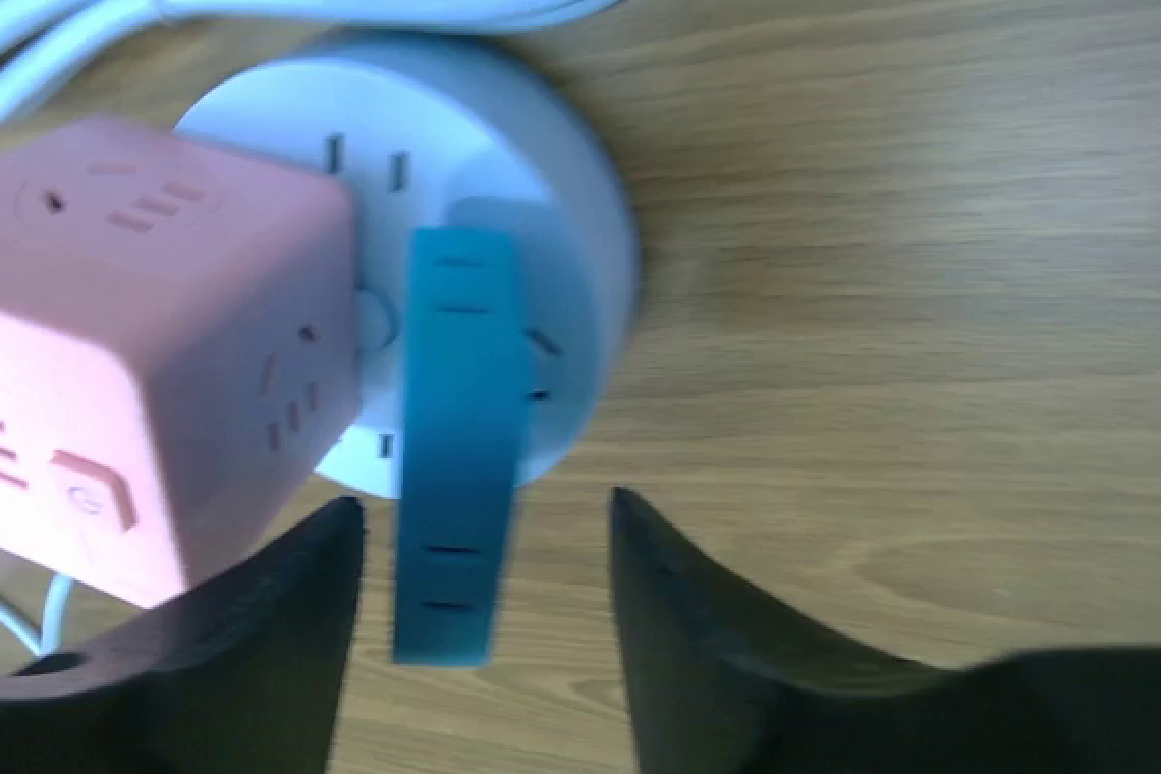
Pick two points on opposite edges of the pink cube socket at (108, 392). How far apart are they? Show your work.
Actual size ≈ 8.0 cm
Edges: (108, 121), (108, 591)
Size in the image = 591 − 121 = 470 px
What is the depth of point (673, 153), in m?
0.154
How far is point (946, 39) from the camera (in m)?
0.129
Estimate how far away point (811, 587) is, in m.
0.210
